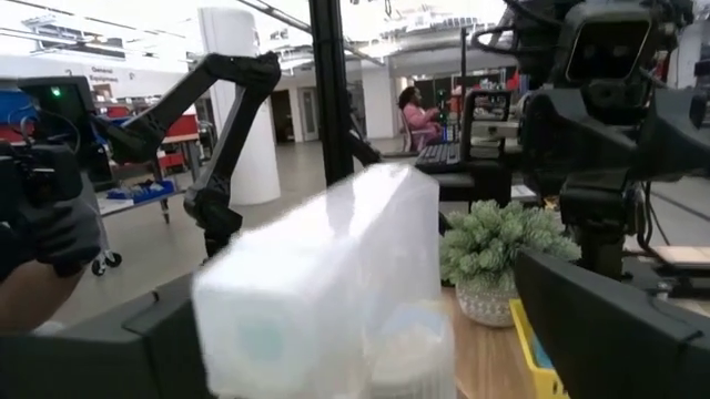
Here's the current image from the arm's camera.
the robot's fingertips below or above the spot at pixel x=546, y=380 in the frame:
above
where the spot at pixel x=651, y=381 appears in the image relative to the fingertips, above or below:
below
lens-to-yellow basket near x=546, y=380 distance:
28.7 cm
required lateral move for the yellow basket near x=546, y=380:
right
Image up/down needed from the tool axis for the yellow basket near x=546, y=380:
down
